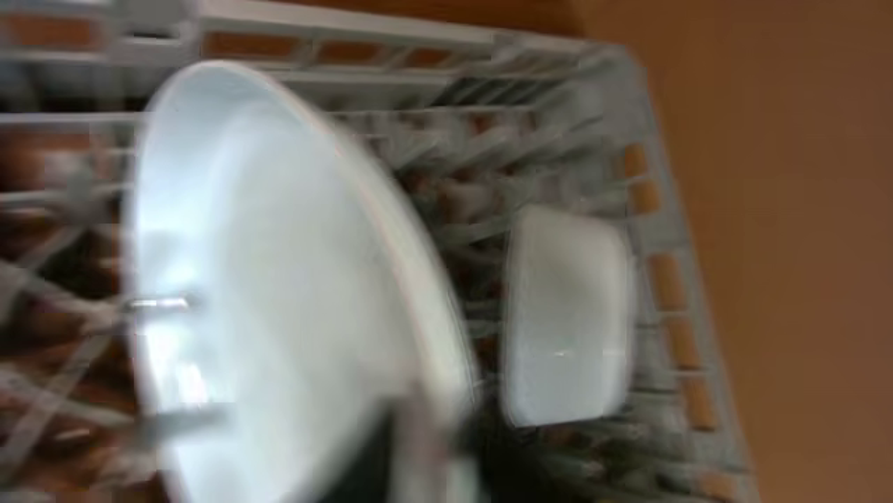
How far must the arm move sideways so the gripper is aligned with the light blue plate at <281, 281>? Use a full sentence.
The left-right offset of the light blue plate at <281, 281> with respect to the end effector is 52 millimetres to the left.

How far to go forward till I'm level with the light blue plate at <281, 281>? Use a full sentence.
Only counting the approach direction, the light blue plate at <281, 281> is forward of the fingertip plane by 57 millimetres.

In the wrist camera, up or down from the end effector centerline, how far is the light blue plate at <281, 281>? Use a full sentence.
On the wrist cam picture, the light blue plate at <281, 281> is away from where the fingers aim, vertically, by 1 millimetre up.

